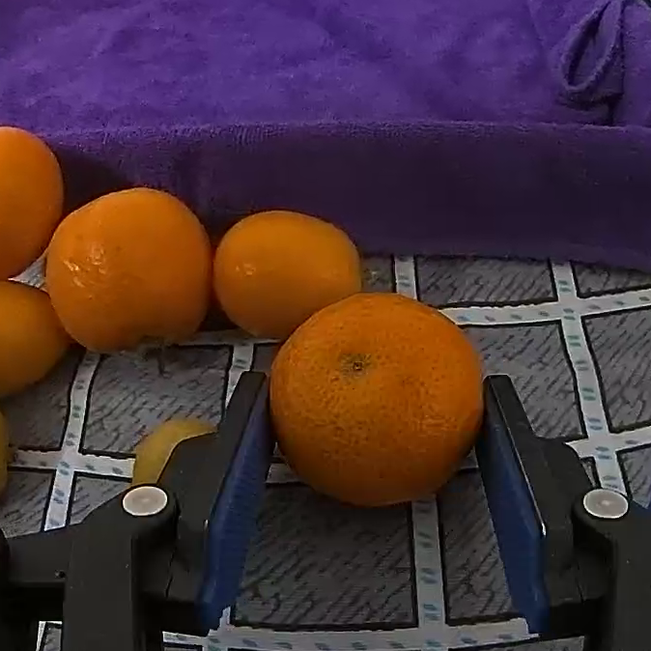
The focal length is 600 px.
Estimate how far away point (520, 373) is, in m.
0.136
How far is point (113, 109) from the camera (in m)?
0.214
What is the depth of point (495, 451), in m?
0.094
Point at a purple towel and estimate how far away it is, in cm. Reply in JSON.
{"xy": [447, 75], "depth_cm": 21.5}
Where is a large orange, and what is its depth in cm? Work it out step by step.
Pixel: (377, 384)
Edges: (270, 399), (481, 399)
Size in pixels = 481 - 270 = 211 px
Actual size ~ 3.8 cm
Distance = focal length * actual size / size in pixels = 600 * 3.8 / 211 = 10.8 cm
